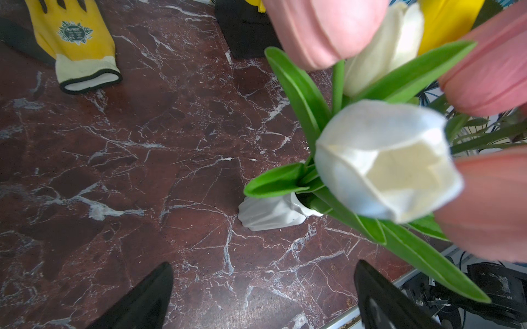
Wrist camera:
Operator: How far should the end effector advance along its axis to be level with the green stem @ column 337, row 79?
Robot: 1.1 inches in the pointing direction.
Operator: Current distance from fingertips to the white vase @ column 279, row 211?
Robot: Something like 4.1 inches.
Operator: hmm, the green stem @ column 337, row 79... left of my hand or right?
Robot: That's right.
Operator: how far is the green stem @ column 337, row 79 off the gripper line vertically in the hand cam
Robot: Shift 3.2 inches up to line up.
